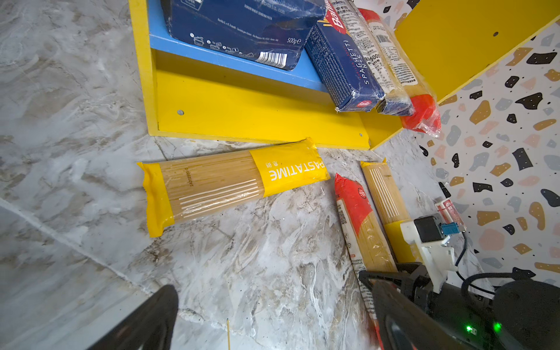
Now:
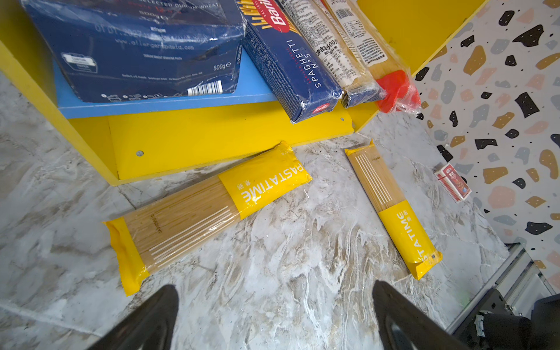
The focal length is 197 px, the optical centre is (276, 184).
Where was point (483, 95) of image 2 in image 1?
[484, 144]
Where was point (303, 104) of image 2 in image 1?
[353, 93]
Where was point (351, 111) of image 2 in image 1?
[369, 128]
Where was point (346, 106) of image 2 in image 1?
[380, 111]
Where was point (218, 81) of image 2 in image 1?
[285, 54]
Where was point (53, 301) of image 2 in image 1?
[75, 225]
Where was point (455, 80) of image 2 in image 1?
[461, 126]
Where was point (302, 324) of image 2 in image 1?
[306, 310]
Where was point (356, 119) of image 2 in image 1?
[373, 138]
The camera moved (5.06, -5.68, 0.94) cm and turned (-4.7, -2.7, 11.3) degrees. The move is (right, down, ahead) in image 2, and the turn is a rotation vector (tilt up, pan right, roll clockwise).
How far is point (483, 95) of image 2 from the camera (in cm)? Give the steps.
Same point in image 1: (484, 144)
Lens distortion: small, but non-square pixels can throw off triangulation
Estimated depth ≈ 53.2 cm
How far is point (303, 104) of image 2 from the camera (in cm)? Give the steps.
Same point in image 1: (353, 93)
Lens distortion: small, but non-square pixels can throw off triangulation
Estimated depth ≈ 21.0 cm
